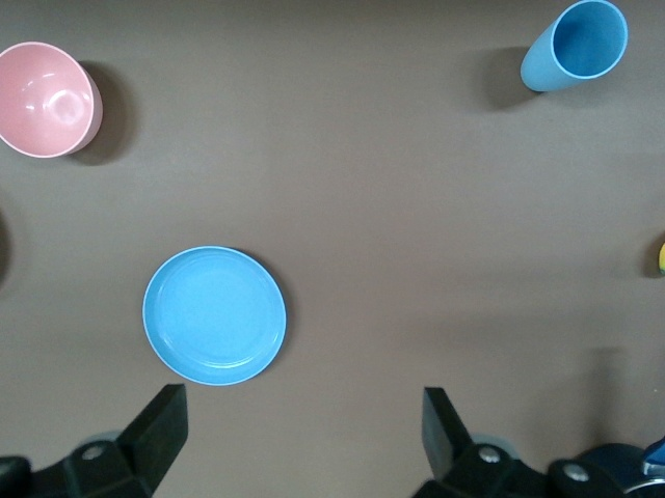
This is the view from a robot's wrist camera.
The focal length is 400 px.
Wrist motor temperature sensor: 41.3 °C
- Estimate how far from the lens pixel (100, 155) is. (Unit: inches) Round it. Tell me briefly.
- 21in or so.
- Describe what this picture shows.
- A robot gripper's dark fingers reach in over a plain grey-beige surface holding a pink bowl, a blue plate and a blue cup, with other objects partly visible at the right edge.
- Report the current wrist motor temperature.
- It is 41.3 °C.
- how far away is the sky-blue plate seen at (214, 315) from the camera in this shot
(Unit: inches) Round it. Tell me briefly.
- 22in, roughly.
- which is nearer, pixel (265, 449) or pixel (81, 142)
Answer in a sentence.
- The nearer one is pixel (81, 142).
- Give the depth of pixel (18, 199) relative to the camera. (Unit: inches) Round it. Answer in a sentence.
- I'd estimate 22in.
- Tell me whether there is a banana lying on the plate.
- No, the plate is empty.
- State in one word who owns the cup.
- Unknown
